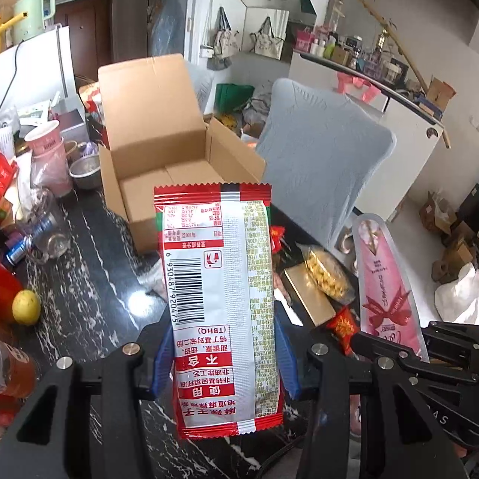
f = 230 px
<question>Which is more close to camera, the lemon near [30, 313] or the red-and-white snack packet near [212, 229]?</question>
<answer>the red-and-white snack packet</answer>
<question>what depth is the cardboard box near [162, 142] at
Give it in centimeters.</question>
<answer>about 47.4 cm</answer>
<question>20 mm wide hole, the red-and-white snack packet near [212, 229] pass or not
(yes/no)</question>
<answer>no</answer>
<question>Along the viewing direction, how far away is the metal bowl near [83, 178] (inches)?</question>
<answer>about 16.6 in</answer>
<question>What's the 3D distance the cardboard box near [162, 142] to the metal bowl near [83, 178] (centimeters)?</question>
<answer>about 19.6 cm</answer>
